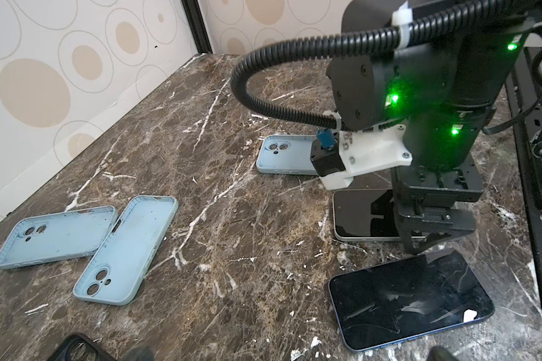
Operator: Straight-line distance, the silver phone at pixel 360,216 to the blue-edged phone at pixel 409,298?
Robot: About 10.6 centimetres.
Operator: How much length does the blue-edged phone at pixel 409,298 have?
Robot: About 14.7 centimetres.
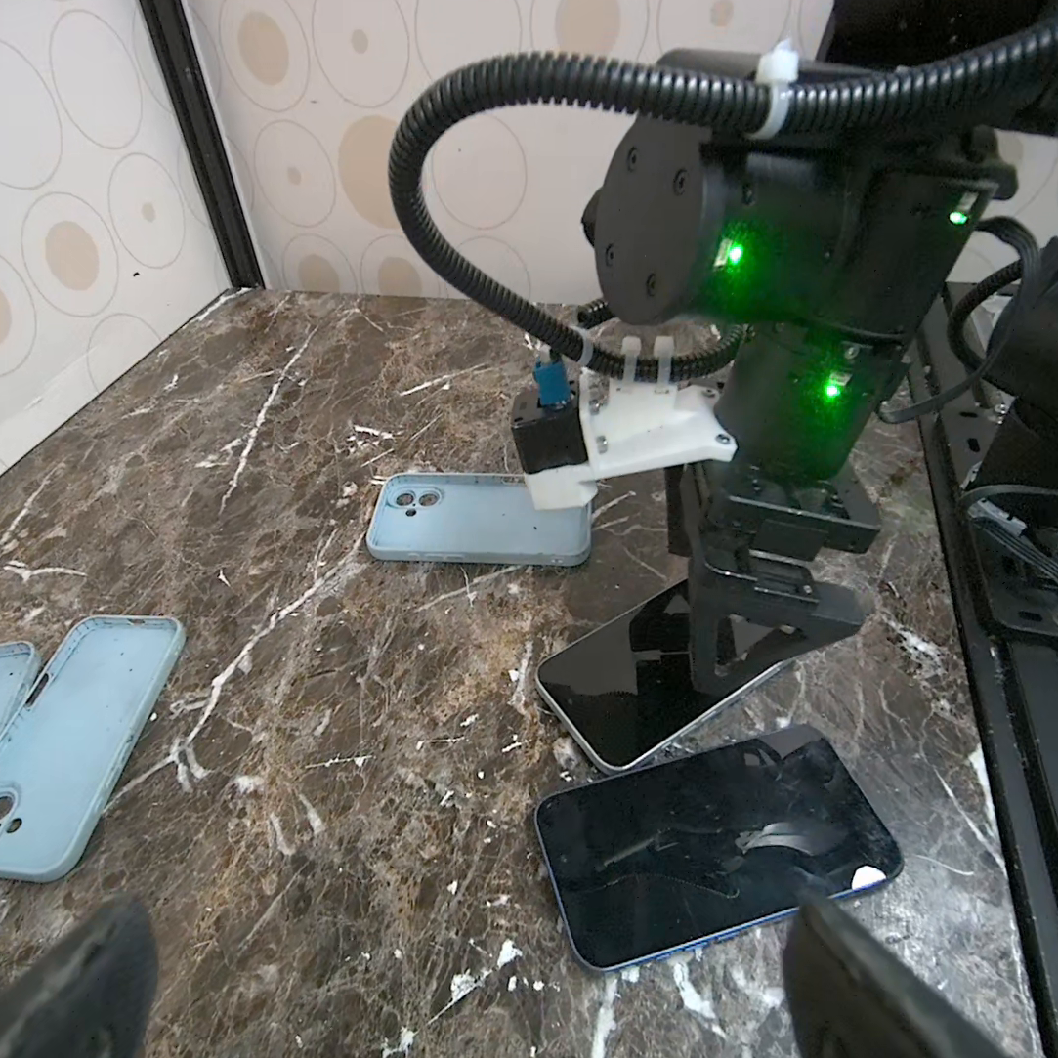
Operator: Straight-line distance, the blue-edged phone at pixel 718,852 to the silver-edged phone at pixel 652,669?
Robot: About 9.4 centimetres.
